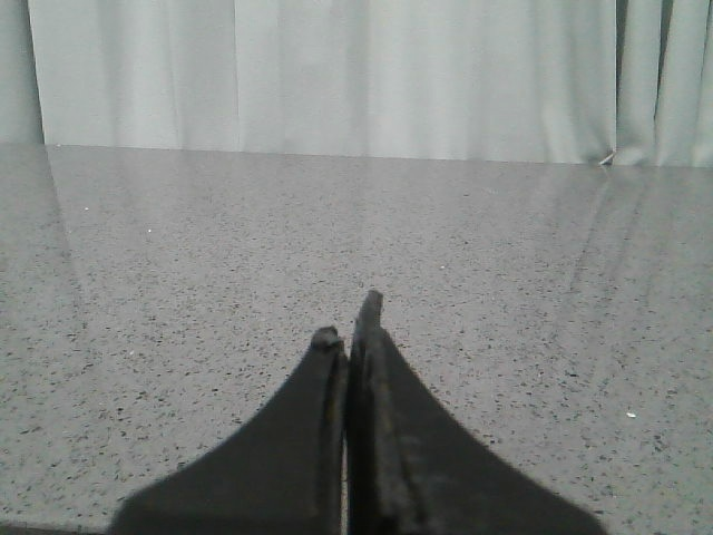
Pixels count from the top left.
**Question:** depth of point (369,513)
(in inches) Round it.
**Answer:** I'd say 3 inches.

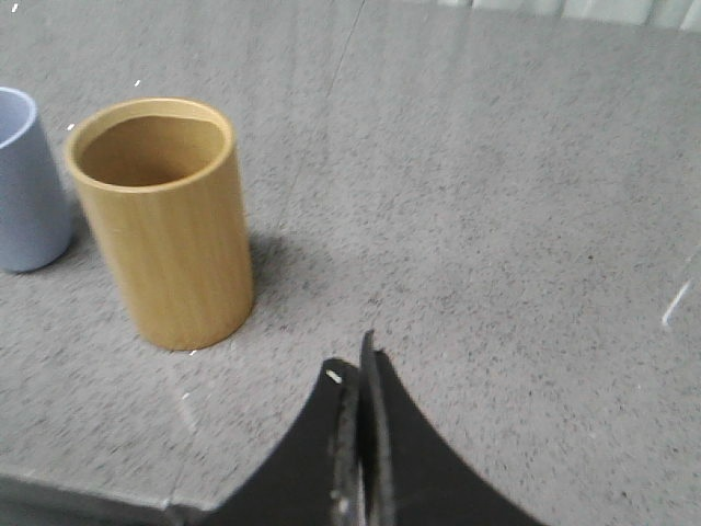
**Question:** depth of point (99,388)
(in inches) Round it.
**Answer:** I'd say 13 inches.

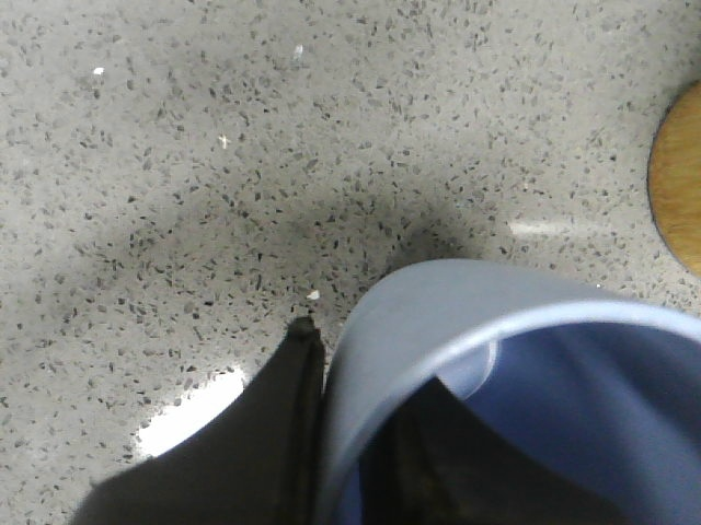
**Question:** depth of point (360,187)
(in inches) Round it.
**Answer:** I'd say 7 inches.

